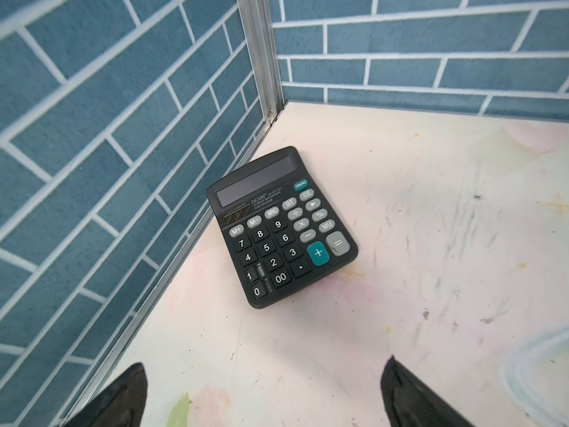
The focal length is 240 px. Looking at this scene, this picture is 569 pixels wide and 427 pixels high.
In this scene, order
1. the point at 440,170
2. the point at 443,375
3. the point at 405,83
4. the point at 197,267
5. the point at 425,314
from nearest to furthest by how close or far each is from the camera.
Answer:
1. the point at 443,375
2. the point at 425,314
3. the point at 197,267
4. the point at 440,170
5. the point at 405,83

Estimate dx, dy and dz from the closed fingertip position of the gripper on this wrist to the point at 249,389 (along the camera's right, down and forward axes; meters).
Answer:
(-0.020, 0.081, 0.102)

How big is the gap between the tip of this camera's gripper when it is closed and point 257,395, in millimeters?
130

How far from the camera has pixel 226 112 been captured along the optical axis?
0.39 metres

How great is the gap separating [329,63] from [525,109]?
256 mm

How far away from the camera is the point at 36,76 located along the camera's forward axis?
0.586ft

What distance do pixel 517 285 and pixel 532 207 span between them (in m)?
0.08

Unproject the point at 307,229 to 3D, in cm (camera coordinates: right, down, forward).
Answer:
(2.2, 1.7, 25.3)

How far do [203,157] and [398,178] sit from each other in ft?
0.88

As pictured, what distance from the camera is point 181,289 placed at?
0.25 metres

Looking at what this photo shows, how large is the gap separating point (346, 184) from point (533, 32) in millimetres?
234

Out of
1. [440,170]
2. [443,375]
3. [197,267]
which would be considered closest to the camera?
[443,375]

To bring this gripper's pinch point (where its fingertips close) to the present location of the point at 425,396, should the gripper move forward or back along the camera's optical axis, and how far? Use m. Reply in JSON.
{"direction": "back", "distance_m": 0.017}

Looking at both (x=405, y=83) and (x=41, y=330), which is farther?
(x=405, y=83)

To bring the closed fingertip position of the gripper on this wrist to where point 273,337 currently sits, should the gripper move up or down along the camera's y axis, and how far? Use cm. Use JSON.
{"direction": "down", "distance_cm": 4.9}

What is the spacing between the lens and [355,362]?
0.636 ft

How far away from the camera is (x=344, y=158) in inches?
12.89

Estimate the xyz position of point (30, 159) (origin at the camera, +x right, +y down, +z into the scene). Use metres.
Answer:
(-0.210, -0.042, 0.182)

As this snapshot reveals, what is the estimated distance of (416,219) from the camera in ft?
0.86

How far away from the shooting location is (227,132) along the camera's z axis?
399mm

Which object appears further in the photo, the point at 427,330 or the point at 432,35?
the point at 432,35

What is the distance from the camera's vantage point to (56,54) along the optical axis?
0.19 metres

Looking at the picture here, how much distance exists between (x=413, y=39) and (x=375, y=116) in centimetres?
8.7

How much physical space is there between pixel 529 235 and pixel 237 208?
278mm

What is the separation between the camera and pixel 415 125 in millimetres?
341

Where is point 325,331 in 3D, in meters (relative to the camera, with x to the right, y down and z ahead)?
(0.035, 0.098, 0.210)

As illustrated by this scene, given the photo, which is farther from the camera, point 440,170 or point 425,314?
point 440,170
